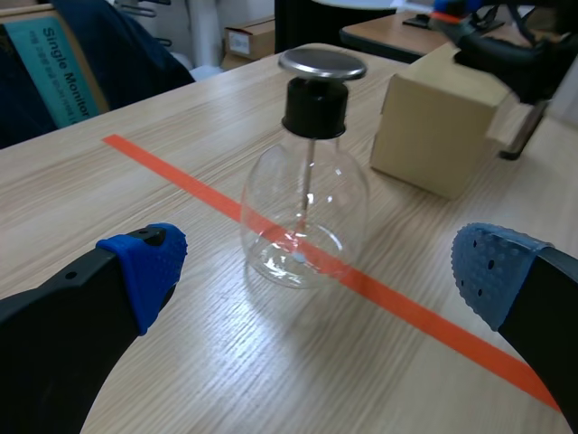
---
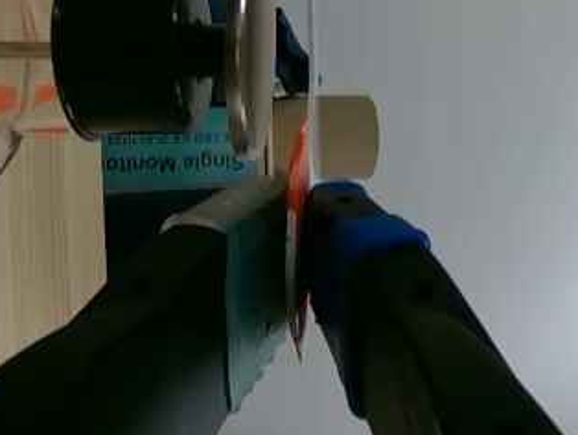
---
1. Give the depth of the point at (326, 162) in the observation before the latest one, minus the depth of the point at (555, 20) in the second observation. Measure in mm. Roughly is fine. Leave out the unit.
-765
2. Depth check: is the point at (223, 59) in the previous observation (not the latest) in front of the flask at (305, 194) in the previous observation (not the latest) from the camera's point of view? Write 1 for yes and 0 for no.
0
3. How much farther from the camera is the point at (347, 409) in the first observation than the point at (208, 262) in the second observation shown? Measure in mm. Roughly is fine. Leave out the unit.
109
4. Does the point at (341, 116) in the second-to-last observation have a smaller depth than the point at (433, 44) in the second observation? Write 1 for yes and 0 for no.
1
